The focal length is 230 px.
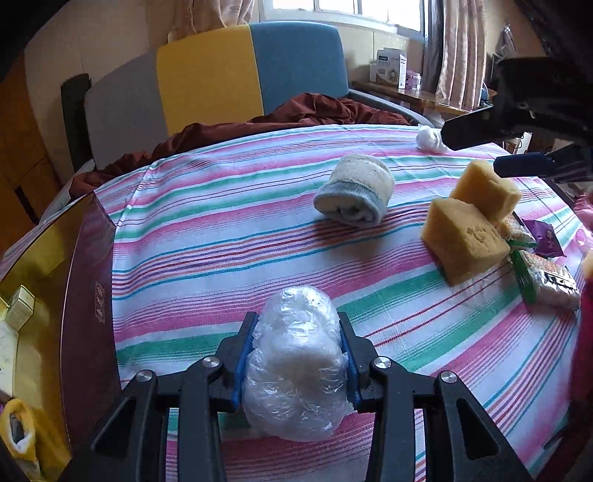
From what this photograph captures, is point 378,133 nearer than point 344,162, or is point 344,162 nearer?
point 344,162

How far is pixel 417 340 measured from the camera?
0.114m

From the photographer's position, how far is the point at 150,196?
0.811 feet

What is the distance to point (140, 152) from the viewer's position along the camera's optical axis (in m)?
0.389

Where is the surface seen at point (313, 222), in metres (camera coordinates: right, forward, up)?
(0.015, 0.185, 0.030)

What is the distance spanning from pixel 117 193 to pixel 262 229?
0.275m

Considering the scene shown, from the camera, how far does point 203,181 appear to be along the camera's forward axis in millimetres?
244

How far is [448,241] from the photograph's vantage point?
0.452 feet

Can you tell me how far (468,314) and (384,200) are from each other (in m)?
0.106

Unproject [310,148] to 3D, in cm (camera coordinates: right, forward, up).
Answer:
(2.1, 29.2, 15.4)

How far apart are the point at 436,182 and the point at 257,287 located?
0.814 feet

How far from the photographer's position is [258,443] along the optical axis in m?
0.081

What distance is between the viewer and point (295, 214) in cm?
19.3

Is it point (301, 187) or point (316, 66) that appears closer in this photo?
point (301, 187)

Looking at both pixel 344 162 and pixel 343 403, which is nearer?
pixel 343 403

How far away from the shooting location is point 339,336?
0.096 m

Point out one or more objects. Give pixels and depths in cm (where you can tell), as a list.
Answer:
- crumpled clear plastic bag [296, 363]
- striped tablecloth [229, 238]: 17.7 cm

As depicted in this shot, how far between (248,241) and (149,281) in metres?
0.085
